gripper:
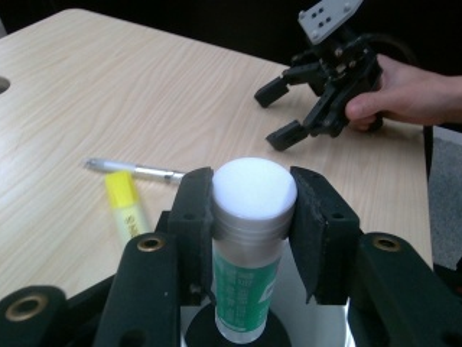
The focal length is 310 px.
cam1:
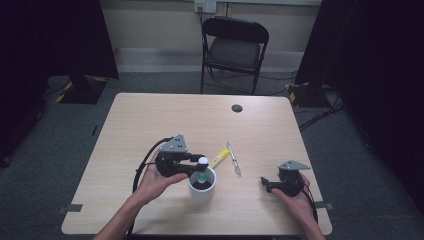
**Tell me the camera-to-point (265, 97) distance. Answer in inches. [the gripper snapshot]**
Around 15.5 inches.

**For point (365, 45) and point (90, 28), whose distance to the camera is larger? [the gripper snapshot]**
Point (90, 28), by depth.

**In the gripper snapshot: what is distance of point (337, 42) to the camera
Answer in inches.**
11.5 inches from the camera.

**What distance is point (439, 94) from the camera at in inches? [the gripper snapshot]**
Around 12.4 inches.

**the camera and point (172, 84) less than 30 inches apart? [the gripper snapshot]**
Yes

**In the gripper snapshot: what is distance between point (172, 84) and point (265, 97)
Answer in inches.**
About 5.0 inches, straight-line.

